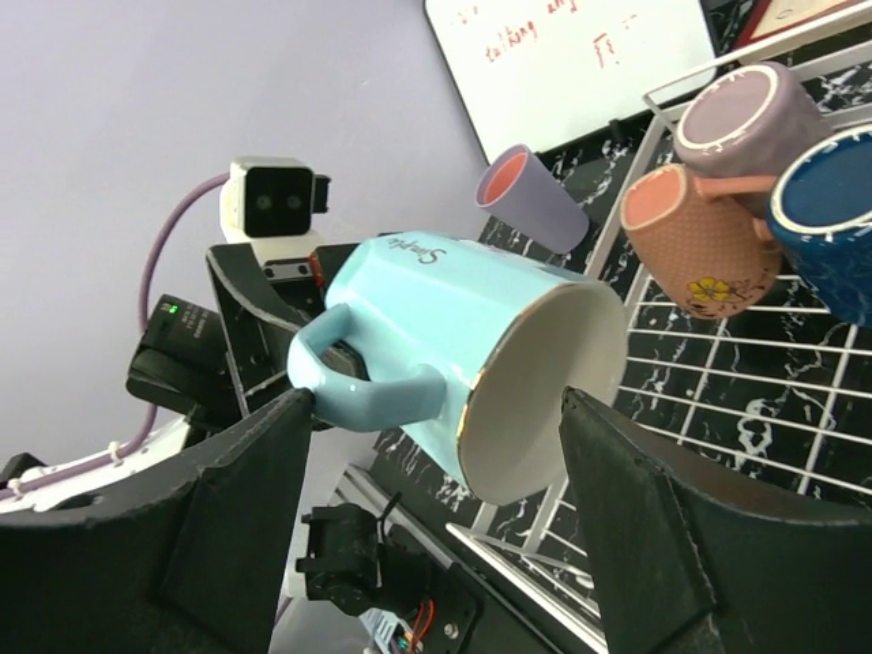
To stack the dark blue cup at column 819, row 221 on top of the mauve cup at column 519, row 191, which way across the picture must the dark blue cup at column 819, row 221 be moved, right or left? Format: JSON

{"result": "left"}

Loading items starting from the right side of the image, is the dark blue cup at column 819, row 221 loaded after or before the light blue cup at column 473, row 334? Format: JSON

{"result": "before"}

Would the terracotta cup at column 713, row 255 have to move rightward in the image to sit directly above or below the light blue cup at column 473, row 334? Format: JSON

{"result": "no"}

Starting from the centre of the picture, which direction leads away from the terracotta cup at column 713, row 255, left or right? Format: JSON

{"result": "left"}

